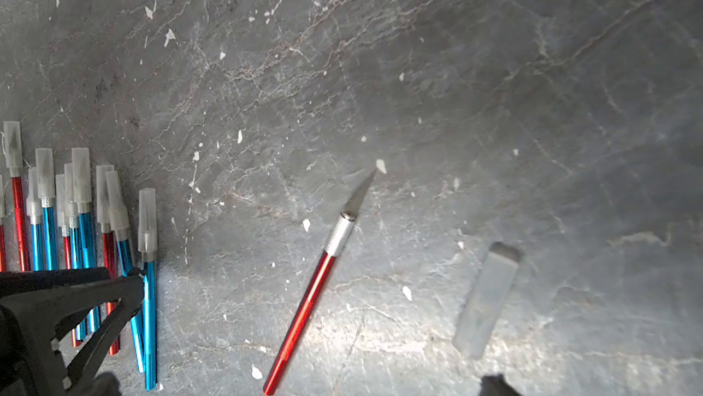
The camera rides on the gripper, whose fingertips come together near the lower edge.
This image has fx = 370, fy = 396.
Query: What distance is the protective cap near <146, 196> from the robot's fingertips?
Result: 20 cm from the fingertips.
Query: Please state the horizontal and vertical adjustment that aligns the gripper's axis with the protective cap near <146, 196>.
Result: It's 11 cm left and 3 cm down in the gripper's frame.
